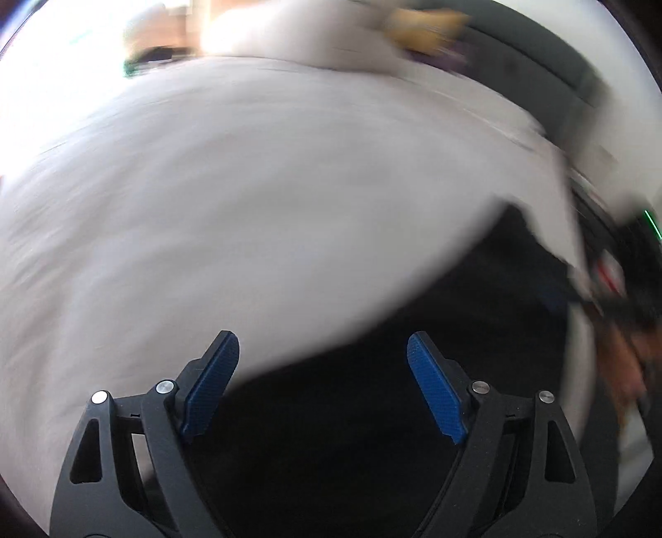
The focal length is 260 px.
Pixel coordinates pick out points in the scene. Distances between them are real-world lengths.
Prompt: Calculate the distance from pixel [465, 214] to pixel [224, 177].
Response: about 34.5 cm

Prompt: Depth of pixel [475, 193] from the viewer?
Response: about 37.9 cm

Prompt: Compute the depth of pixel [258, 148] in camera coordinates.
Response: about 34.8 cm

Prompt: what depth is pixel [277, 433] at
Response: about 15.1 cm

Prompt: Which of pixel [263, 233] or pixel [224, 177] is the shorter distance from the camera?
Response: pixel [263, 233]

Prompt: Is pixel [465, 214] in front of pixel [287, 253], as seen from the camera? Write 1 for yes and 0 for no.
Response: 0

